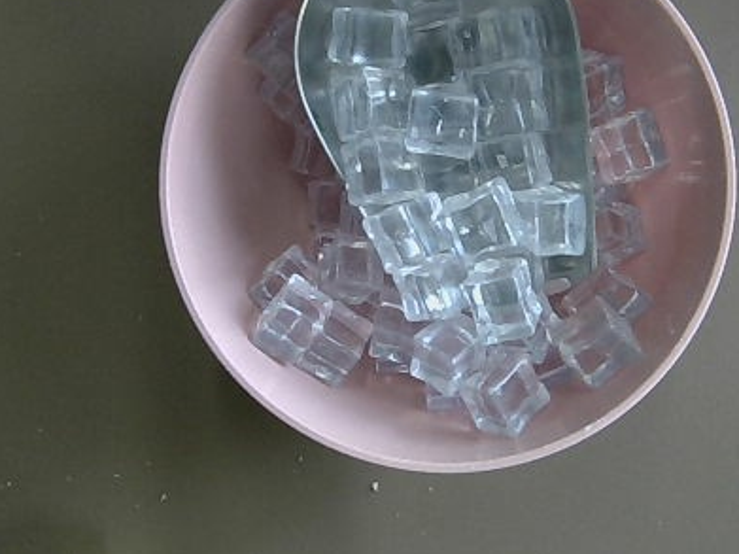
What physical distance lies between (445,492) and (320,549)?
6.3cm

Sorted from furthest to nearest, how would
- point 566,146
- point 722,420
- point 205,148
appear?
point 722,420, point 205,148, point 566,146

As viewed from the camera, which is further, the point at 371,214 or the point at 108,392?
the point at 108,392

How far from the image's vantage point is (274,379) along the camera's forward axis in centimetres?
32.6

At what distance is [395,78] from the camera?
1.020 feet

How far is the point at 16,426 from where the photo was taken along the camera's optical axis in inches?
16.38

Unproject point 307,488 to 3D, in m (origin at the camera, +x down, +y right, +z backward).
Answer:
(0.097, -0.029, -0.406)

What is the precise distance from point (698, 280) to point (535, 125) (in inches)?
3.08

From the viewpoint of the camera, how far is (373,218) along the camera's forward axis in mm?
314

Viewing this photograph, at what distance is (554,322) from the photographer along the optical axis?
323 millimetres

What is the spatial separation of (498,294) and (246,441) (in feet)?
0.531

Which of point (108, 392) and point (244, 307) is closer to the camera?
point (244, 307)

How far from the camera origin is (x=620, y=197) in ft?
1.151

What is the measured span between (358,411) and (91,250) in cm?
15.9

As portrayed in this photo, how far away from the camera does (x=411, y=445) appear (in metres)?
0.318

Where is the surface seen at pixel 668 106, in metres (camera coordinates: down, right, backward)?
(-0.064, 0.112, -0.323)

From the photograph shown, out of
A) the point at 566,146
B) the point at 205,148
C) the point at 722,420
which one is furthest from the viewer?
the point at 722,420

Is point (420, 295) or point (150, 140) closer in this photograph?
point (420, 295)

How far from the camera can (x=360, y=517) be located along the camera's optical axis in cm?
40.5

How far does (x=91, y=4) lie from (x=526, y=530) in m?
0.315

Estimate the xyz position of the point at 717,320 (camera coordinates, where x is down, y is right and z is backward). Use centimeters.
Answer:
(1.9, 15.5, -38.9)

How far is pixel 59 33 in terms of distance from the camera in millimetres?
409

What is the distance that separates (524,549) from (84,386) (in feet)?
0.709
